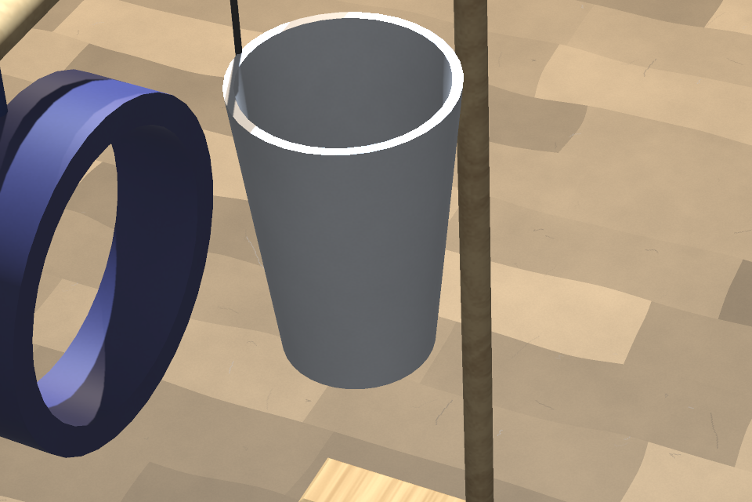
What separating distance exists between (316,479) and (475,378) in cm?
12.4

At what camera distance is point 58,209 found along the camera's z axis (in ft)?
1.742

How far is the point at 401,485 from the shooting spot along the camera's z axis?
1015 mm

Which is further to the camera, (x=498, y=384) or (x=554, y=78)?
(x=554, y=78)

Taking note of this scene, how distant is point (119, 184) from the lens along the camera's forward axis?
605mm

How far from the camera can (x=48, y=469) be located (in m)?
1.048

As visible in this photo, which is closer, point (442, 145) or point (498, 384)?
point (442, 145)

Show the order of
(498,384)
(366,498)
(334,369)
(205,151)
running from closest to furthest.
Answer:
(205,151) < (334,369) < (366,498) < (498,384)

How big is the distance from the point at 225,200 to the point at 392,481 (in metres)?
0.230

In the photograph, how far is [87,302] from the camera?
113.4 cm

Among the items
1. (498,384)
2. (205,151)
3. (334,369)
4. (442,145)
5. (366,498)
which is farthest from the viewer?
(498,384)

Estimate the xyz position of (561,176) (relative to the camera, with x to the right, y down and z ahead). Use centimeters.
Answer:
(9.5, -3.8, 119.3)

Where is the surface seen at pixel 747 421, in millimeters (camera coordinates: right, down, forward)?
(168, 77, 1053)

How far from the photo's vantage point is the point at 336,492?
1013mm

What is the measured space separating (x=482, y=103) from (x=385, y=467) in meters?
0.252

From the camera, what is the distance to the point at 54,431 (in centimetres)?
55.7

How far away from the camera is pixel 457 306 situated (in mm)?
1121

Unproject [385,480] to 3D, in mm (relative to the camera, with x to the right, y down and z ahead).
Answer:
(4, 100, 1018)

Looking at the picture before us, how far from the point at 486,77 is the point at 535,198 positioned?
349mm

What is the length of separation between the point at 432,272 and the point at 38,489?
16.51 inches

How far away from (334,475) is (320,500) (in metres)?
0.016

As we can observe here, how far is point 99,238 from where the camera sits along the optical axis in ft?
3.842
